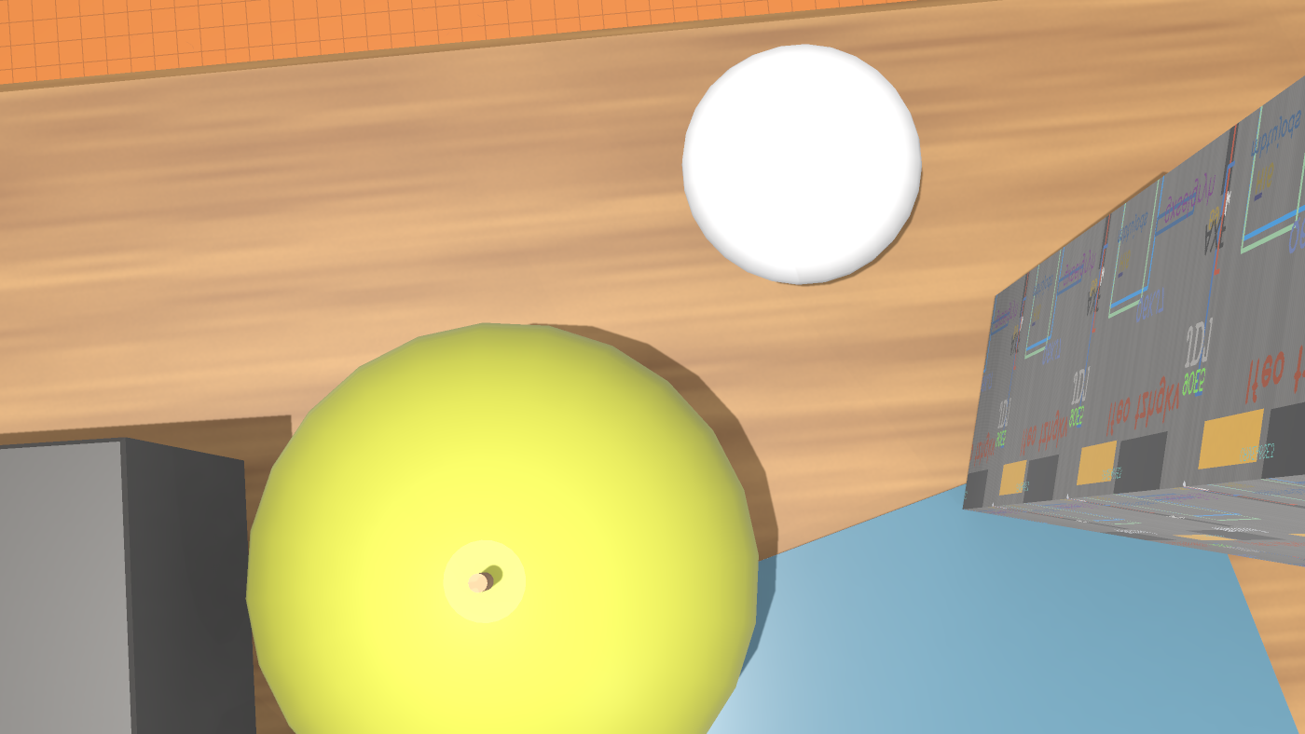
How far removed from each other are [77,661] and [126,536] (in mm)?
18

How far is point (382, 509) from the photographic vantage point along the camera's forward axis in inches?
10.26

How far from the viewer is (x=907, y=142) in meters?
0.306

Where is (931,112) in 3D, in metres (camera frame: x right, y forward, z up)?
(0.050, 0.338, 0.045)

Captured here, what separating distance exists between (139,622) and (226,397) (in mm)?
83

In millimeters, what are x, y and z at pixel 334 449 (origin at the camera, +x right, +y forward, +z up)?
(-45, 269, -12)

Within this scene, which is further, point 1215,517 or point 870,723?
point 870,723

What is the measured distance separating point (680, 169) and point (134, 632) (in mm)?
132

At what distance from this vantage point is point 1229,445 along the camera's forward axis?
17.9cm

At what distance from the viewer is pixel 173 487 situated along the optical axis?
280 millimetres

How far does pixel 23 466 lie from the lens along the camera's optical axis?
10.01 inches

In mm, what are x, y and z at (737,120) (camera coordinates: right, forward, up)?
(14, 302, 39)

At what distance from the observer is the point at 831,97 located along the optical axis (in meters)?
0.299

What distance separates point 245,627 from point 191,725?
1.66 inches

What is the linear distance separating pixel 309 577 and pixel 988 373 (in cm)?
12.5

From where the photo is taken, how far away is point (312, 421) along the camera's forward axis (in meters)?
0.279

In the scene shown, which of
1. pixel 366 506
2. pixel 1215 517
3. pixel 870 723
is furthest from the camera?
pixel 870 723

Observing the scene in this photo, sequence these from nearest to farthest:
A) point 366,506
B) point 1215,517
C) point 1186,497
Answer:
point 1186,497 → point 1215,517 → point 366,506

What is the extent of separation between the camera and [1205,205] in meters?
0.202

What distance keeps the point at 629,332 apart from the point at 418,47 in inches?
2.53

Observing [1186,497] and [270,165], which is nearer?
[1186,497]

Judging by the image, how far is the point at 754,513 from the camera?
332 mm
